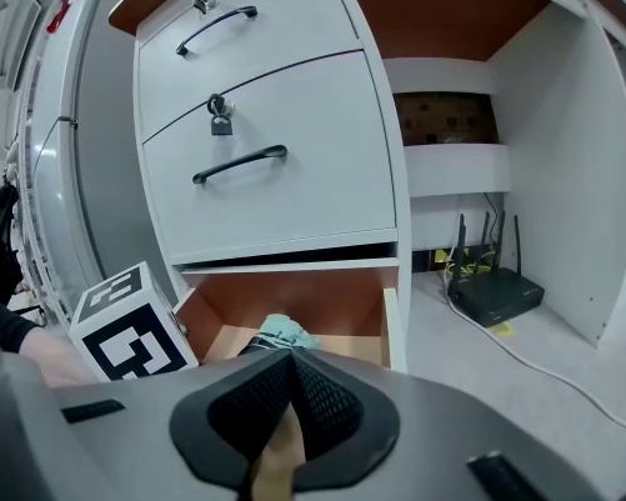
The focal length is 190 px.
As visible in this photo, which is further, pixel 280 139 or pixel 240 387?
pixel 280 139

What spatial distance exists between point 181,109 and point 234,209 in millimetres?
149

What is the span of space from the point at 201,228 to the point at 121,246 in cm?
42.4

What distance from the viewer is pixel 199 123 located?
0.557 feet

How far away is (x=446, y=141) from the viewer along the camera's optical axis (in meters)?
0.577

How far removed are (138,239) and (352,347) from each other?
0.627 meters

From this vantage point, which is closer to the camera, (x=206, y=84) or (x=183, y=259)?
(x=206, y=84)

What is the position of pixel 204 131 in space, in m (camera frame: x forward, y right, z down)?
(0.173, -0.120, -0.136)

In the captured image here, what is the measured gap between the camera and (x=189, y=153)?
182mm

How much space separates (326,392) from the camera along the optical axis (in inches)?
2.80

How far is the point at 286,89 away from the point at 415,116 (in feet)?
2.190

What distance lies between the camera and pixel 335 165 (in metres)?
0.166

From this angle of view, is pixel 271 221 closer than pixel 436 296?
Yes

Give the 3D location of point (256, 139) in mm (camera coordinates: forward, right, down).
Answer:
(169, -54, -112)

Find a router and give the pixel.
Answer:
[497, 297]

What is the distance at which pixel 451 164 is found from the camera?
474mm

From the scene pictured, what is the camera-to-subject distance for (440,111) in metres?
0.545

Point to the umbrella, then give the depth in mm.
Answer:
[281, 335], 209 mm

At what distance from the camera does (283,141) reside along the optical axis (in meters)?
0.166
